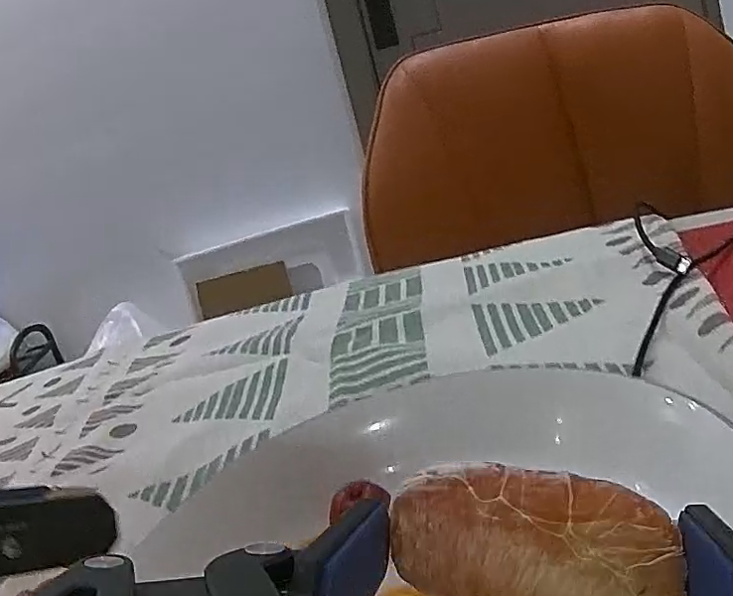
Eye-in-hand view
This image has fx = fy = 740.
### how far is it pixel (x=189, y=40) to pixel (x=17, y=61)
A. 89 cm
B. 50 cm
B

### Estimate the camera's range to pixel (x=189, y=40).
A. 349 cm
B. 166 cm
B

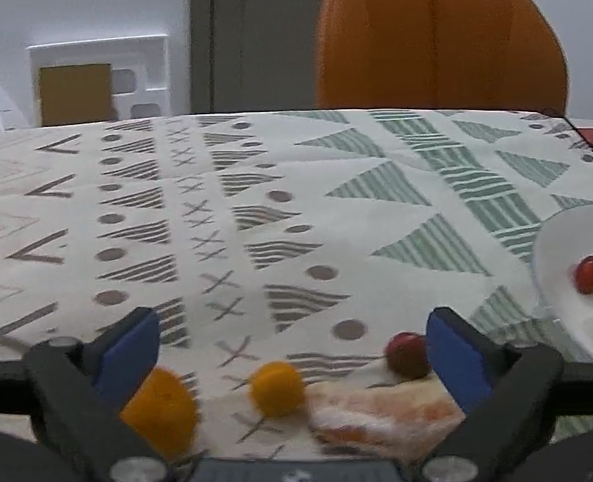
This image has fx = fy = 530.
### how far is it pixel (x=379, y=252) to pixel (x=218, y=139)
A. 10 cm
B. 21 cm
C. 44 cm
B

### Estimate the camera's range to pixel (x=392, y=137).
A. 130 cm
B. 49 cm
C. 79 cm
B

